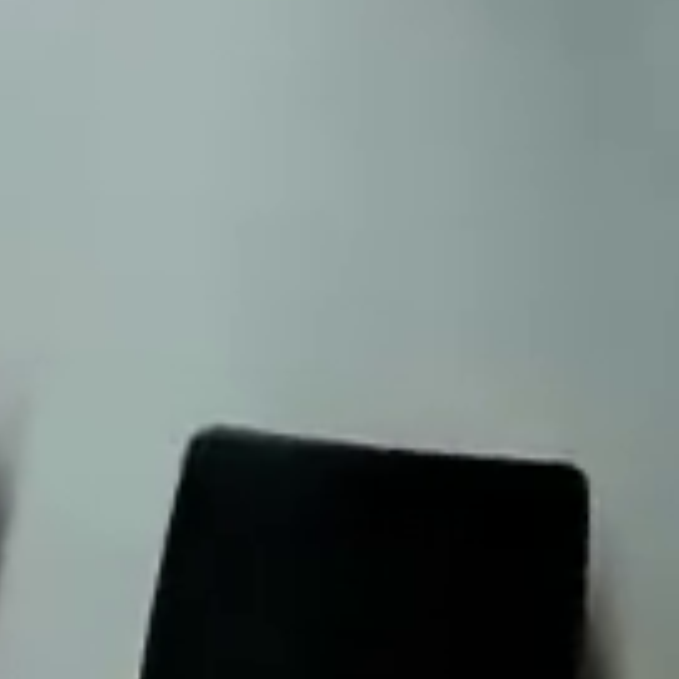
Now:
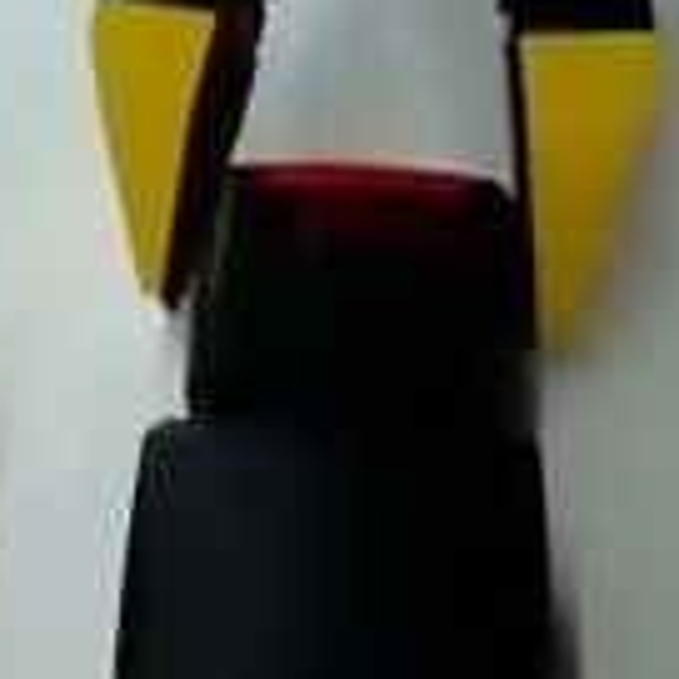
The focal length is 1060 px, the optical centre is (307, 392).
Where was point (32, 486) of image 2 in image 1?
[50, 508]
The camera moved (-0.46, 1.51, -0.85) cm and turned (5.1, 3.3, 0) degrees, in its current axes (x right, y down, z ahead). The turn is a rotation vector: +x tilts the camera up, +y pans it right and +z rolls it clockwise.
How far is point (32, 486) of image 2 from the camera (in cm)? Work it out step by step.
In image 1: (50, 508)
Lens distortion: too large to triangulate
Estimated depth ≈ 16.0 cm
